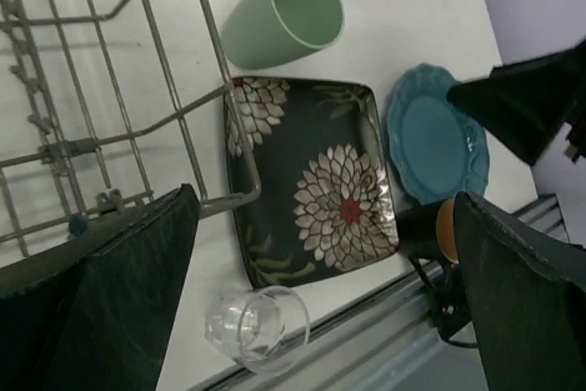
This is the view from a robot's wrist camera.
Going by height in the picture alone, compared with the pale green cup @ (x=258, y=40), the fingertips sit lower.
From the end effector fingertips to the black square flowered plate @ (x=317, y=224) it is 13.5 inches.
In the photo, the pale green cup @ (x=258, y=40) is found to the left of the gripper.
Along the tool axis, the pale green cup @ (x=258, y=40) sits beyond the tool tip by 9.7 inches.
